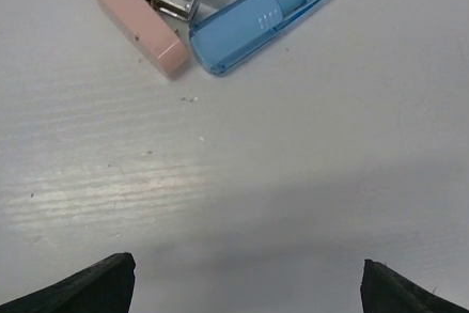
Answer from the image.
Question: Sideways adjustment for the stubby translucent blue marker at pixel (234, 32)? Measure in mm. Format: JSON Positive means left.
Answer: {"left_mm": 9}

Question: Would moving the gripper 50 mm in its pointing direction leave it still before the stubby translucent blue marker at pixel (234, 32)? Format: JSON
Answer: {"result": true}

